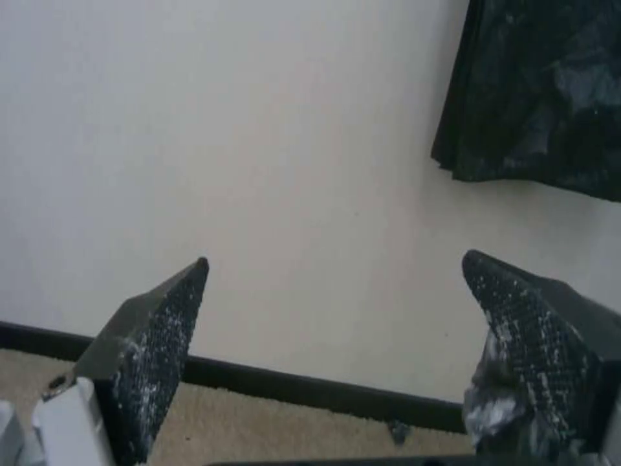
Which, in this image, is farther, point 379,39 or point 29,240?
point 29,240

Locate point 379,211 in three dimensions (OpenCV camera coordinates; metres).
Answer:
(0.119, -0.033, 0.536)

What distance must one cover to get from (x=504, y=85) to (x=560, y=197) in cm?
19.8

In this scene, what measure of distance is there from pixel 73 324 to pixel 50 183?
0.255 m

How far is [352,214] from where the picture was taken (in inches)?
21.35

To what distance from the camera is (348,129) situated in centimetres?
49.7

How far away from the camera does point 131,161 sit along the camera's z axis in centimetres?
55.5

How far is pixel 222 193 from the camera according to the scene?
55.6cm

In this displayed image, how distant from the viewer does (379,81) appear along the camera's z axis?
468mm

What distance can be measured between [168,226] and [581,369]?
612 millimetres

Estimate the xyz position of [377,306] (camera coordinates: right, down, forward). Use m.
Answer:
(0.128, 0.097, 0.594)

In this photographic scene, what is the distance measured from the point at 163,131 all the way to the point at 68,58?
0.556 ft

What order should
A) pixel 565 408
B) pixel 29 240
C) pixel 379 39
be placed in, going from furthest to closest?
pixel 29 240 → pixel 379 39 → pixel 565 408

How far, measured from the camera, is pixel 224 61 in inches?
19.02

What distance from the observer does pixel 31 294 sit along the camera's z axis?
26.88 inches

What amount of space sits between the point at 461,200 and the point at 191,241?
18.85 inches

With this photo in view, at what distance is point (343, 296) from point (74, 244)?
1.772 ft

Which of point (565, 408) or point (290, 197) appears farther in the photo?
point (290, 197)

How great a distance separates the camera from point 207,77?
49.4cm

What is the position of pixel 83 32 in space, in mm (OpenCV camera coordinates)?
(-355, -241, 491)

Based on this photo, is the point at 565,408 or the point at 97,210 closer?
the point at 565,408

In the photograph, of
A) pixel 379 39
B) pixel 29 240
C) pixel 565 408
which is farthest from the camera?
pixel 29 240

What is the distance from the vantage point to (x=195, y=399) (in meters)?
0.666
